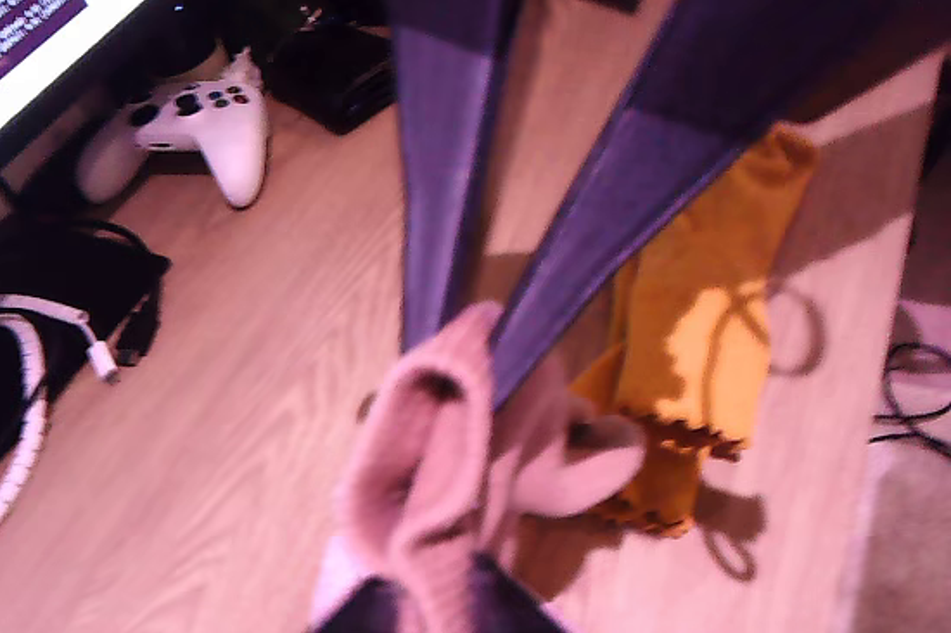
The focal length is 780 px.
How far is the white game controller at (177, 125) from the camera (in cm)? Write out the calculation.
Real size: about 12.5 cm
Endpoints: (105, 124), (266, 128)
Size in the image = sqrt((266 - 105)^2 + (128 - 124)^2) = 161 px
Distance = focal length * real size / size in the image = 780 * 12.5 / 161 = 60.6 cm
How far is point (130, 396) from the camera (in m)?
0.482
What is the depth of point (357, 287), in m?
0.492
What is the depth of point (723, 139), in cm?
9.6
